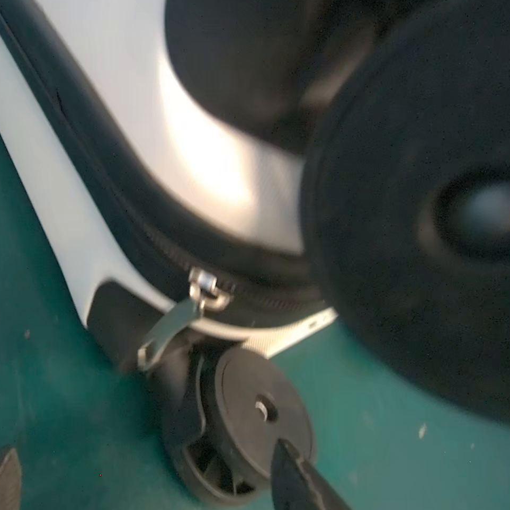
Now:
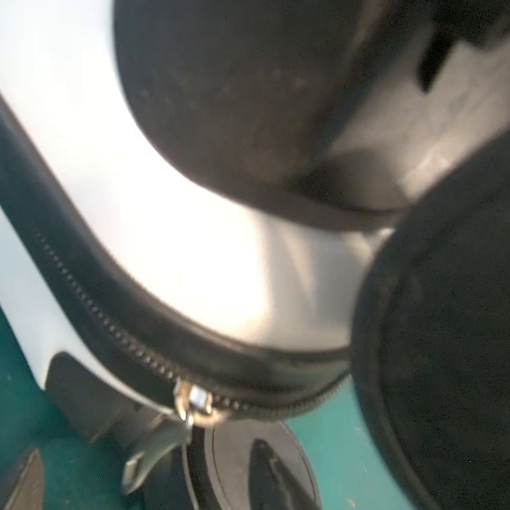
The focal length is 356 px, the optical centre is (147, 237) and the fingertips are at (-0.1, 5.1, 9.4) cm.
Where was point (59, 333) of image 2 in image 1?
[106, 259]
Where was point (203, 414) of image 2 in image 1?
[210, 298]
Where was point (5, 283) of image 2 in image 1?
[62, 236]
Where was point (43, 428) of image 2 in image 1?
[81, 362]
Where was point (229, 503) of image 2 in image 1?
[232, 422]
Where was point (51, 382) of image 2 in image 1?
[93, 312]
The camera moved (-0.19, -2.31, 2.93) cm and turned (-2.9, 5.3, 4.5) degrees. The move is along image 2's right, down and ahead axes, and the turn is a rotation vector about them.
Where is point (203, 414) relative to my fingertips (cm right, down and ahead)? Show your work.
Same point in image 1: (210, 298)
Lens distortion: small
Without the rotation = (210, 298) rotated by (2.9, -5.3, -4.5) degrees = (180, 275)
Shift in y = 275 - 414 = -139 px
Pixels from centre = 275 - 237 = 38 px
Depth = (focal length * move down - pixels from centre * move ahead) / shift = (356 * (-2.31) - 38 * 2.93) / (-139) = (-822.36 - 111.34) / (-139) = -933.7 / (-139) = 6.7 cm
Right of the camera: about 1.0 cm
Down from the camera: about 3.1 cm
From the fingertips = (right, down, depth) - fingertips = (1.0, 3.1, 6.7) - (-0.1, 5.1, 9.4) = (1.1, -2.0, -2.7) cm
Is that point where the fingertips would close? no
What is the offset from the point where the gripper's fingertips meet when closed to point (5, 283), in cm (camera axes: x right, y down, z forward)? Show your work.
Same point in image 1: (62, 236)
Lens distortion: small
Without the rotation = (62, 236) rotated by (2.9, -5.3, -4.5) degrees = (26, 226)
Shift in y = 226 - 283 = -57 px
Pixels from centre = 226 - 237 = -11 px
Depth = (focal length * move down - pixels from centre * move ahead) / shift = (356 * (-2.31) - (-11) * 2.93) / (-57) = (-822.36 - (-32.23)) / (-57) = -790.13 / (-57) = 13.9 cm
Right of the camera: about -5.6 cm
Down from the camera: about 1.6 cm
From the fingertips = (right, down, depth) - fingertips = (-5.6, 1.6, 13.9) - (-0.1, 5.1, 9.4) = (-5.5, -3.5, 4.5) cm
Is that point where the fingertips would close? no
